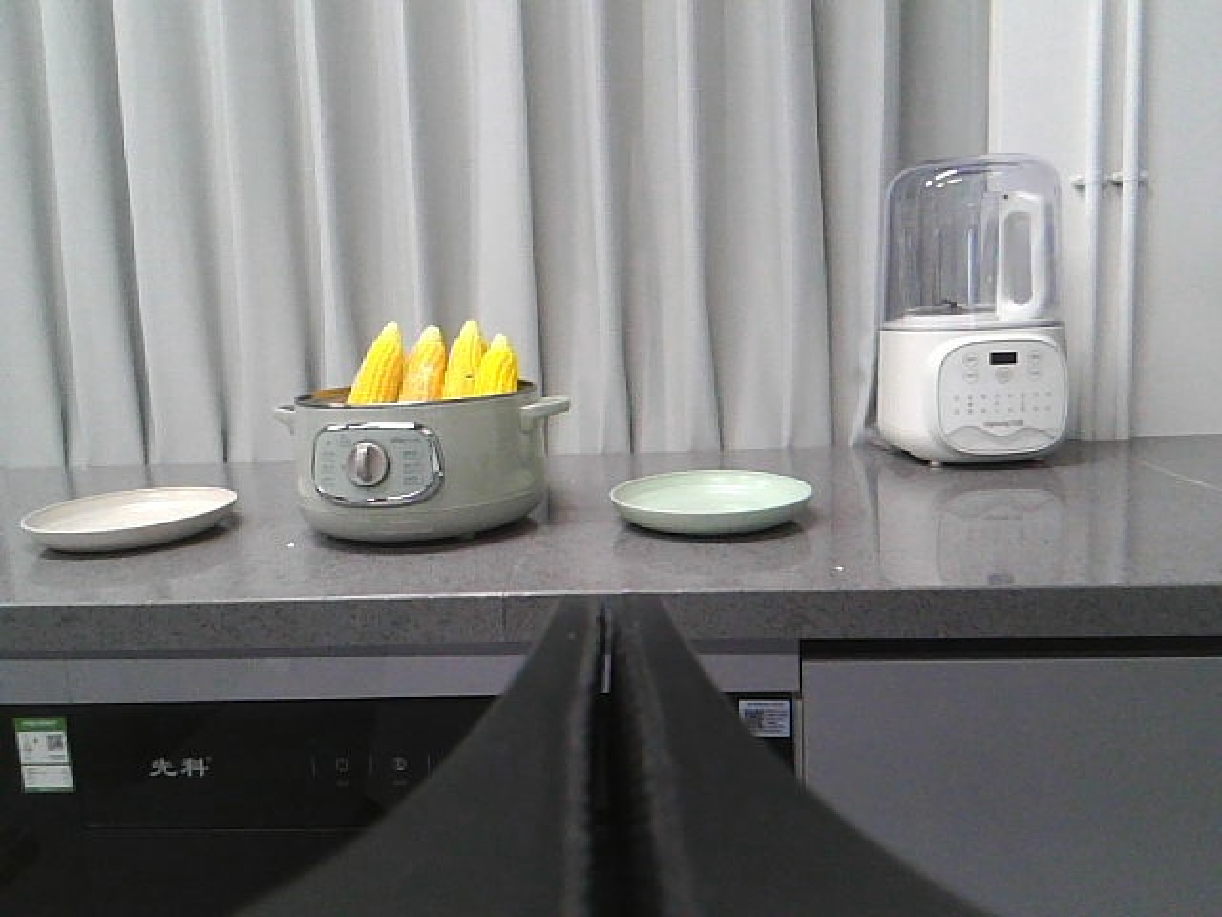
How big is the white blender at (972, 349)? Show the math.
Physical size ≈ 35.7 cm
Opposite edges: (972, 157), (972, 461)
Size in pixels = 461 − 157 = 304 px
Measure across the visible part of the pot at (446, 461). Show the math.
Physical size ≈ 22.8 cm
Opposite edges: (297, 468), (543, 458)
Size in pixels = √((543 − 297)² + (468 − 458)²) = 246 px
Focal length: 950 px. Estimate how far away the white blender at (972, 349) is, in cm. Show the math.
Distance = focal length × physical size / size in pixels = 950 × 35.7 / 304 = 111.6 cm
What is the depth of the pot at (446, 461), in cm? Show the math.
Distance = focal length × physical size / size in pixels = 950 × 22.8 / 246 = 88.0 cm
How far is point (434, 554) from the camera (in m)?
0.849
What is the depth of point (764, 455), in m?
1.282
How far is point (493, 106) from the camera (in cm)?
128.8
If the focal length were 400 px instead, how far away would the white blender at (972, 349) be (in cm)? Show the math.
Distance = focal length × physical size / size in pixels = 400 × 35.7 / 304 = 47.0 cm
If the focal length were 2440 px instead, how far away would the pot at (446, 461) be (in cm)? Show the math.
Distance = focal length × physical size / size in pixels = 2440 × 22.8 / 246 = 226.1 cm
